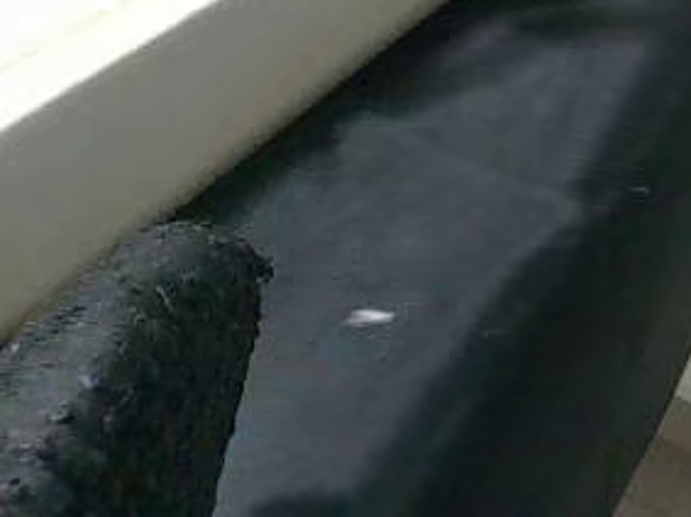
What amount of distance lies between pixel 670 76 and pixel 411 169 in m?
0.064

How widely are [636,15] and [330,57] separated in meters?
0.073

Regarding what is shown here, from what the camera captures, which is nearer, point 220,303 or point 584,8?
point 220,303

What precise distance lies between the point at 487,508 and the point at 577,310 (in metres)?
0.038

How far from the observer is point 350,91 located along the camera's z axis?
0.193 m

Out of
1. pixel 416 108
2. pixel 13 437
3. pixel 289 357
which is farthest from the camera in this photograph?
pixel 416 108

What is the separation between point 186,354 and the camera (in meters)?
0.083

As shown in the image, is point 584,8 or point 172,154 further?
point 584,8

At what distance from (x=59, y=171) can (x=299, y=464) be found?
53mm

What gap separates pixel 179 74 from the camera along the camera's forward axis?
0.157 meters

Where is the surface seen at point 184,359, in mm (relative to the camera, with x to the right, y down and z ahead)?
(-13, 8, 82)

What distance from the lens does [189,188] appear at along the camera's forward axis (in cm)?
17.1

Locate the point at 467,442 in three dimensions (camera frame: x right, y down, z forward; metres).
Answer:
(0.018, 0.027, 0.147)

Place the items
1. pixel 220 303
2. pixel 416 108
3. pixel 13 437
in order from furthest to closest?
pixel 416 108 > pixel 220 303 > pixel 13 437

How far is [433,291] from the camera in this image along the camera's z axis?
6.26 inches

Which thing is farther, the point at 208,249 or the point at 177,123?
the point at 177,123

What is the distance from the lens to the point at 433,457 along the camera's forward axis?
14.3cm

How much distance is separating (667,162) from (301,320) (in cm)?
8.2

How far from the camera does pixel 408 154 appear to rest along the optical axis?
0.181 meters

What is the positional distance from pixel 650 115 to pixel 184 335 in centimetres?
13.3

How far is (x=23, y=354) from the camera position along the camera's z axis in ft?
0.259

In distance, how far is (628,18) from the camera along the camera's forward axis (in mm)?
210

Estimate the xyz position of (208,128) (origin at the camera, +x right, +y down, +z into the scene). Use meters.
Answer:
(-0.023, -0.022, 0.168)
